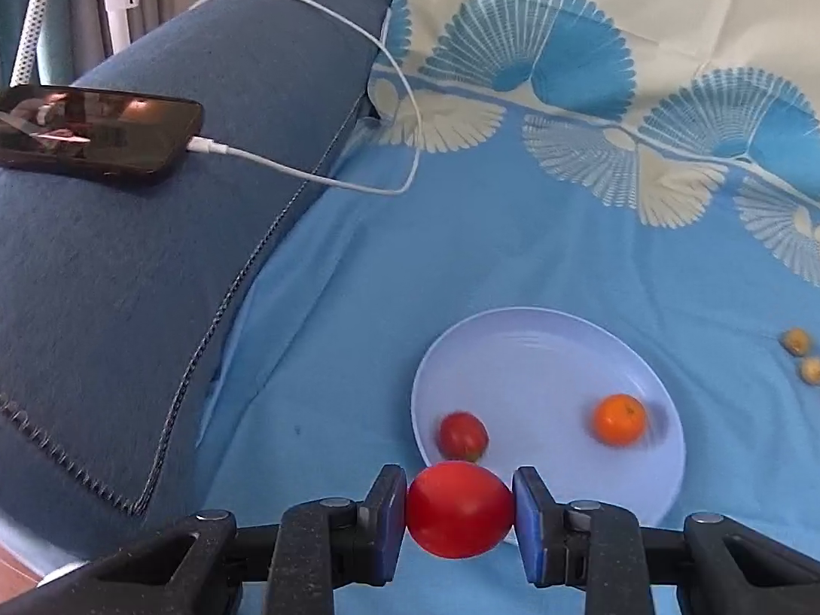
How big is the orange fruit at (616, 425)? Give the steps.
True size ~ 3.8 cm
Opposite edges: (607, 444), (631, 396)
Apparent size = sqrt((631 - 607)**2 + (444 - 396)**2) = 54 px
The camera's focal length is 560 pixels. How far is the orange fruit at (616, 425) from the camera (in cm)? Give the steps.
Depth = focal length * true size / apparent size = 560 * 3.8 / 54 = 39.4 cm
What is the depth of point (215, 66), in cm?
35.0
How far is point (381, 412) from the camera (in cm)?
37.2
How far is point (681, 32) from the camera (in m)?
0.57
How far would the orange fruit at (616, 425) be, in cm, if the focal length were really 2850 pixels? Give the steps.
Depth = focal length * true size / apparent size = 2850 * 3.8 / 54 = 200.6 cm
